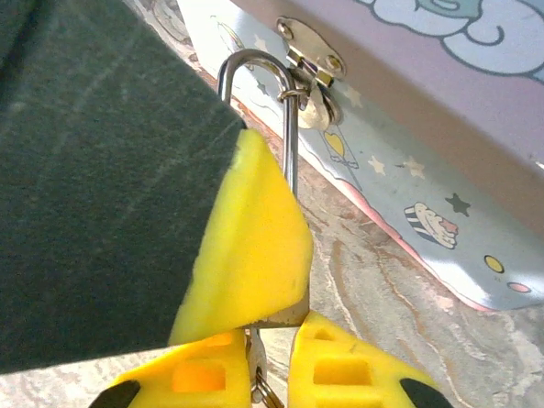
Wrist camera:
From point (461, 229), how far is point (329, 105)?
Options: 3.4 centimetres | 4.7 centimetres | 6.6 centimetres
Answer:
4.7 centimetres
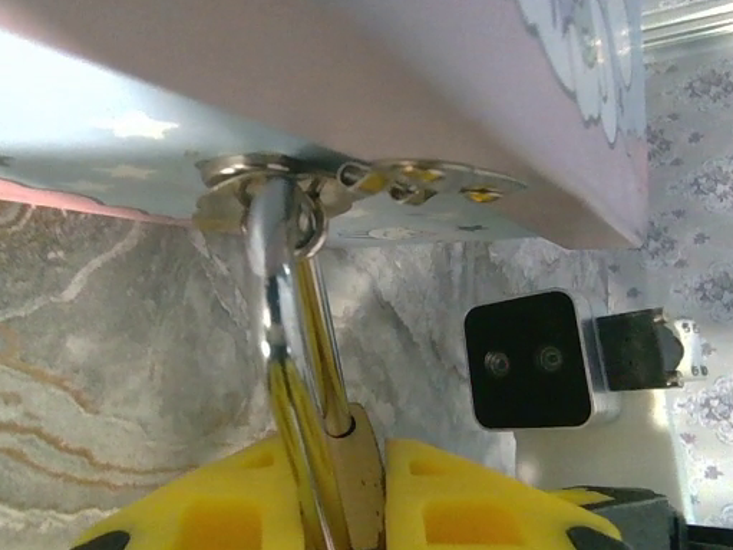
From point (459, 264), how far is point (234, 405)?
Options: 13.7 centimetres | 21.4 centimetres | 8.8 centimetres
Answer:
13.7 centimetres
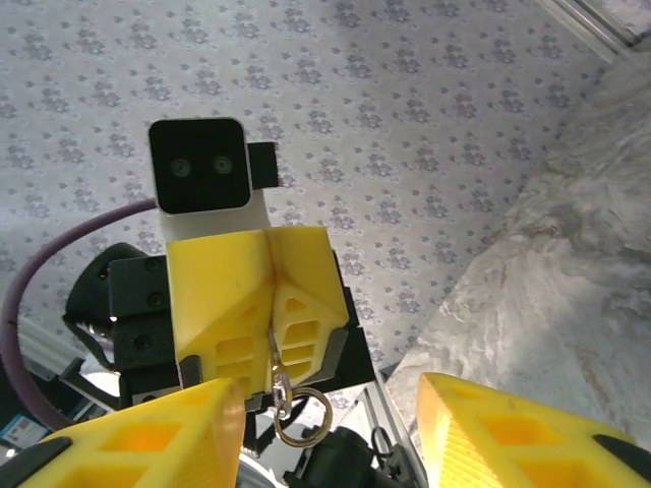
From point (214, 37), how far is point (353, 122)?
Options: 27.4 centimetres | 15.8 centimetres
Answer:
27.4 centimetres
